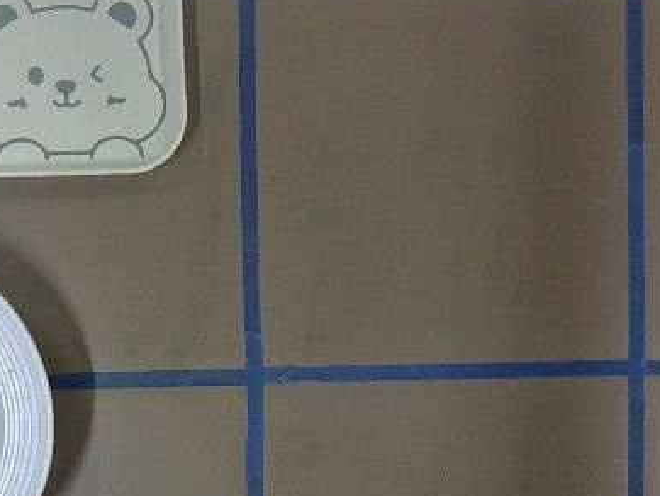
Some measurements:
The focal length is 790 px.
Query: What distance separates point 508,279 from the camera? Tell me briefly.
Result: 49.2 centimetres from the camera.
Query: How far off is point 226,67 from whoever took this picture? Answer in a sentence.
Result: It's about 47.7 centimetres away.
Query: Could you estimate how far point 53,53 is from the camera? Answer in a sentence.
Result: That's 46.4 centimetres.
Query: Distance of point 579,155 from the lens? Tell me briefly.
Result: Looks like 49.8 centimetres.
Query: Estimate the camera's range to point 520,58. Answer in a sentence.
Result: Point 520,58 sits about 49.6 centimetres away.
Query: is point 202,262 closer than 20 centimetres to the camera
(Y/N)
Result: N
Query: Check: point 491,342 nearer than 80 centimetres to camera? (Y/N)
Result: Y
